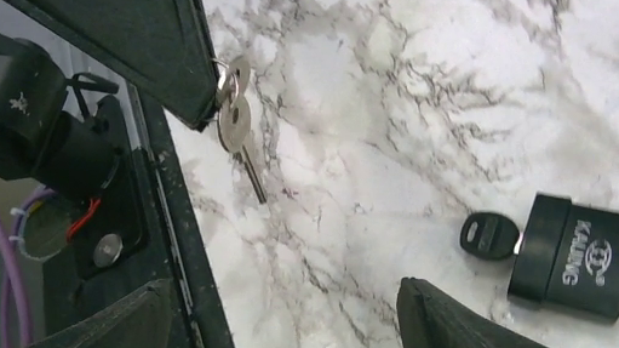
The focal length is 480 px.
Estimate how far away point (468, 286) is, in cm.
26.1
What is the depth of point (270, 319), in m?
0.306
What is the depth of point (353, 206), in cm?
31.4
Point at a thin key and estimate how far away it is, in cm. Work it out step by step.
Position in the image: (488, 233)
Edge pixels: (482, 258), (497, 213)
Size in the image = √((497 - 482)² + (258 - 213)²) = 47 px
True size ≈ 2.6 cm
Depth = focal length × true size / size in the image = 480 × 2.6 / 47 = 26.6 cm
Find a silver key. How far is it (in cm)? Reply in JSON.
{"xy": [235, 112], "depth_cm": 14.5}
